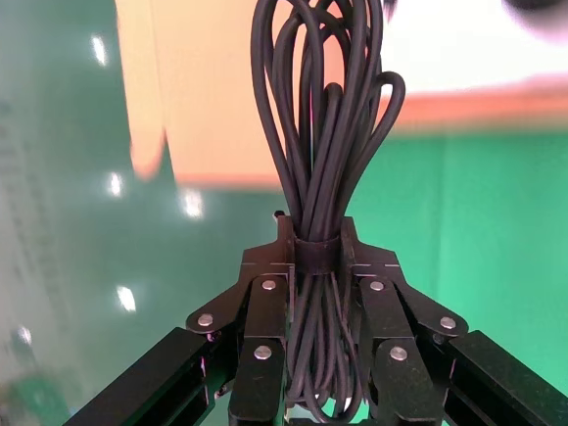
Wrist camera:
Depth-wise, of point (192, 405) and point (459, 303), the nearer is point (192, 405).
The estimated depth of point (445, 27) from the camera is 0.27 meters.
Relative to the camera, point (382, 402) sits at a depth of 0.08 meters.
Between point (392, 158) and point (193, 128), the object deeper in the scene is point (193, 128).
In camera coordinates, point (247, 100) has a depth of 0.36 meters.
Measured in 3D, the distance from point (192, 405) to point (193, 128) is 0.34 meters.
